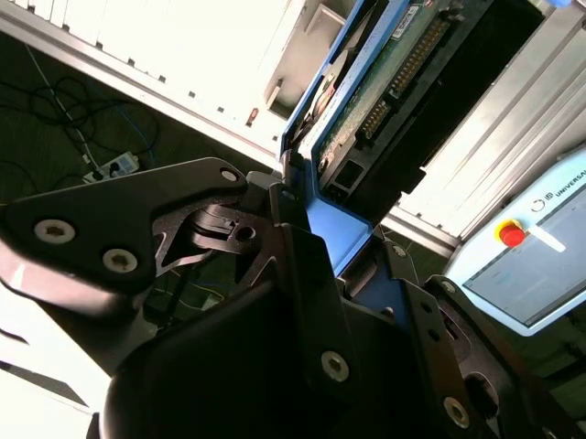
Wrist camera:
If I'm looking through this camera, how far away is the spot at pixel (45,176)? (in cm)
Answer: 143.2cm.
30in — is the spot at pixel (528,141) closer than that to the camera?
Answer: Yes.
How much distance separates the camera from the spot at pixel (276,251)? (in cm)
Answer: 9.4cm.
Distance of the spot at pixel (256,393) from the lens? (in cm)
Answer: 6.2cm.
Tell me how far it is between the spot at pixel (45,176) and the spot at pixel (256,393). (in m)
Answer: 1.695m.
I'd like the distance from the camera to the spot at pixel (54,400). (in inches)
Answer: 12.5in.
